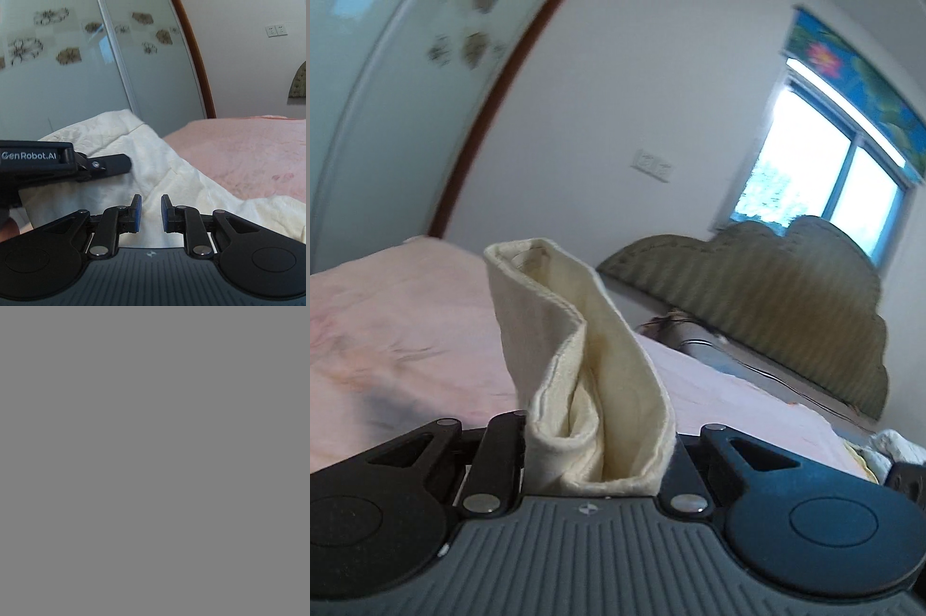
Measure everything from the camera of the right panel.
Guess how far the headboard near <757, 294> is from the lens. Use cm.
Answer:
151.1 cm
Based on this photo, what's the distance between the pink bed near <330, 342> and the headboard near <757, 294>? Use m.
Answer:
1.548 m
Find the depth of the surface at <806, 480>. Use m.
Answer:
0.064 m
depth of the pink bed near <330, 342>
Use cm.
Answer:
24.7 cm
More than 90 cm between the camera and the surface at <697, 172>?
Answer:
yes
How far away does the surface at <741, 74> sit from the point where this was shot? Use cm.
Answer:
129.0 cm
